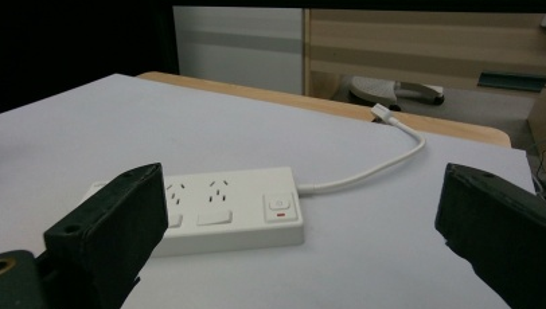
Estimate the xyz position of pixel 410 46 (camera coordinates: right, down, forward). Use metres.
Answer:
(0.630, -0.495, 1.327)

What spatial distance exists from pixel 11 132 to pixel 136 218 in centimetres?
56.0

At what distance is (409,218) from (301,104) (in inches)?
12.75

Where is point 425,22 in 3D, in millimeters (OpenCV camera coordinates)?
(661, -574, 1255)

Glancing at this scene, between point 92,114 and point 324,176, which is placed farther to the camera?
point 92,114

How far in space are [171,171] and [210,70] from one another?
5.105ft

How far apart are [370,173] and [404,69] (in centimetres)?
126.5

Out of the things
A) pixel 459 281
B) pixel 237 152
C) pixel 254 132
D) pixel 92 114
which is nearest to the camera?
pixel 459 281

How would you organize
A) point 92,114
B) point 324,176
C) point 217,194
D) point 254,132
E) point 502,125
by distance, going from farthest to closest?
point 502,125 > point 92,114 > point 254,132 > point 324,176 > point 217,194

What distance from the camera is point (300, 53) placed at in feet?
5.044

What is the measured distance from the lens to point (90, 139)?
441mm

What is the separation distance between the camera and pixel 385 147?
383 millimetres

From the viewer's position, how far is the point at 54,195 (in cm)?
33.3

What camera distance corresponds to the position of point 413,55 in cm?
134.2

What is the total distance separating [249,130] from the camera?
1.438ft

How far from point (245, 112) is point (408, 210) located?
304mm

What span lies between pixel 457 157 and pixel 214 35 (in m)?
1.589

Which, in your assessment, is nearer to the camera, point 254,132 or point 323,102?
point 254,132

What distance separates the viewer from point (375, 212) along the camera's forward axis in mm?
287

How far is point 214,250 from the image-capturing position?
0.836 ft

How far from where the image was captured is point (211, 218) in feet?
0.840

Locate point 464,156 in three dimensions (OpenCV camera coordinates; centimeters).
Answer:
(23.7, 0.2, 35.8)
